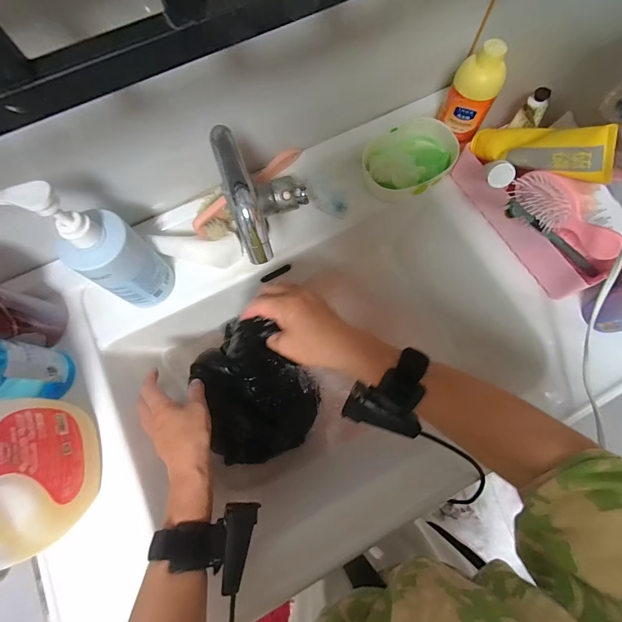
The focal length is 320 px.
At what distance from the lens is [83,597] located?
36.5 cm

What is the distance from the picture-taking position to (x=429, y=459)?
39.8 cm

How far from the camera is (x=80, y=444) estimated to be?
0.365m

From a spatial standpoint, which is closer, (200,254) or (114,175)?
(114,175)

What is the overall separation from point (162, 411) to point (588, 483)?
0.380m

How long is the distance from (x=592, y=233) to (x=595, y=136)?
0.323 ft

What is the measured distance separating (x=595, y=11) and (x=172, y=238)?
540 millimetres

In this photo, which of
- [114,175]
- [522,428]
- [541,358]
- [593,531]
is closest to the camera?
[593,531]

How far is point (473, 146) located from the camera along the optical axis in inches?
17.38

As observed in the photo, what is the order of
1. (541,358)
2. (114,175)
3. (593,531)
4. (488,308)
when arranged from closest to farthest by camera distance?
(593,531) < (114,175) < (541,358) < (488,308)

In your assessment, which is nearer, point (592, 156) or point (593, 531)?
point (593, 531)

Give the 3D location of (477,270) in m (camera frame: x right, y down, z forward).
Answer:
(0.247, -0.061, 0.478)

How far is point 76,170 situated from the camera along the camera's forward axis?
35.2cm

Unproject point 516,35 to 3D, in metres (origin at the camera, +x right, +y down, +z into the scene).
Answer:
(0.280, -0.375, 0.439)

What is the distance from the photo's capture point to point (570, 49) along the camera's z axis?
0.382 m

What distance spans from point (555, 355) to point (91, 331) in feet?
2.040

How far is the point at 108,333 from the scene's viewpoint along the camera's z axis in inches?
17.78

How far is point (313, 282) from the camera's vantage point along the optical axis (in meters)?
0.586

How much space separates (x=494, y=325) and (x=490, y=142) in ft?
0.815

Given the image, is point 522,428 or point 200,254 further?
point 200,254

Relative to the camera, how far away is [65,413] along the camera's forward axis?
36.7cm

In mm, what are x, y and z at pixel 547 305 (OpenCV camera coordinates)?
(314, -8, 428)

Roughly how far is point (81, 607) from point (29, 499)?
0.553ft
